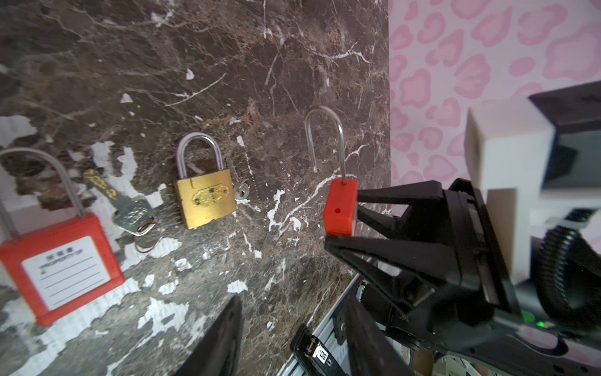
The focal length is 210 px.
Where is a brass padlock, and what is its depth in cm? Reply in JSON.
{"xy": [205, 192], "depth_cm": 17.7}
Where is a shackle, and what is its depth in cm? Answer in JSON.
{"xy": [197, 135], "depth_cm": 17.4}
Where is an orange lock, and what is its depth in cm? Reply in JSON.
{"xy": [61, 265], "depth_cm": 11.6}
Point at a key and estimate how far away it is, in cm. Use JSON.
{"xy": [134, 217], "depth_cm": 15.4}
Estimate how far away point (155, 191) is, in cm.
16.5
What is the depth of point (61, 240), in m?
0.115
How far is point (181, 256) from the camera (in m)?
0.183
